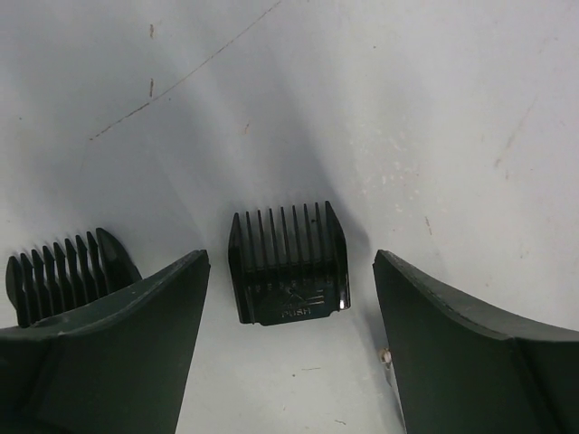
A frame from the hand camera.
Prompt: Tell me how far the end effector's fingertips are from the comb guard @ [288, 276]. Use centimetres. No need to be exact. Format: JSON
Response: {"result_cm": 1}

